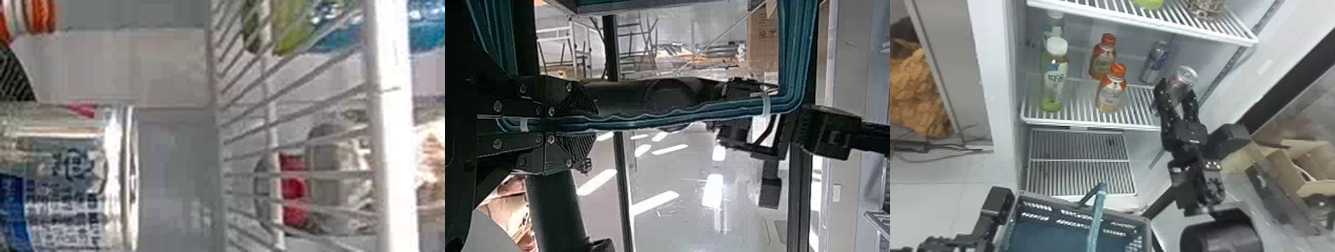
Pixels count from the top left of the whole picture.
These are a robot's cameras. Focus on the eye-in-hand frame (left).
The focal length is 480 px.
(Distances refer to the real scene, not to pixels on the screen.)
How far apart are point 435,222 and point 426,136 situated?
4.4cm

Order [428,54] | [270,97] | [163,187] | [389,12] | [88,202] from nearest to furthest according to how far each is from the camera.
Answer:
[88,202] < [389,12] < [270,97] < [163,187] < [428,54]

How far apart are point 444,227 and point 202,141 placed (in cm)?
29.2

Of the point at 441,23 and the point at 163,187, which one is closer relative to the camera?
the point at 441,23

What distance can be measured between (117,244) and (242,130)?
1.217 feet

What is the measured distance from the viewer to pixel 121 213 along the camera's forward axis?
0.139 metres

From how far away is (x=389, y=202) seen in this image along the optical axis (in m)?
0.168

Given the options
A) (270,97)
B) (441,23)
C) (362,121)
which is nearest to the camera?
(362,121)

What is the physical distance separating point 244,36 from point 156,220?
0.212 m

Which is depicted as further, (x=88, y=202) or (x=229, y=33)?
(x=229, y=33)

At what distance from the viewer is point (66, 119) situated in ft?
0.503

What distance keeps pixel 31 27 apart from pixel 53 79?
0.143 meters

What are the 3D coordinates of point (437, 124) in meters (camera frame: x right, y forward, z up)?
(0.103, 0.238, 0.000)

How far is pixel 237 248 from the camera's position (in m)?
0.478

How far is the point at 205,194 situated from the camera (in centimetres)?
49.7

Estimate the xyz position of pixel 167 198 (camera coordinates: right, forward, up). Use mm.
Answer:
(-58, 490, -76)

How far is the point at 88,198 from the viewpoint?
0.446 ft

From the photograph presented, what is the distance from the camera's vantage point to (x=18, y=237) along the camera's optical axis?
138mm

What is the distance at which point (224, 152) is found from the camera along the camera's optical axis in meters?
0.496

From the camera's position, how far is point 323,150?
0.249 meters

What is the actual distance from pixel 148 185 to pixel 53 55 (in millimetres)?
163

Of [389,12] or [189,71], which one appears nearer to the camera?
[389,12]

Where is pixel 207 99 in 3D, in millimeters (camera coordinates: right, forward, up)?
(-17, 506, 26)
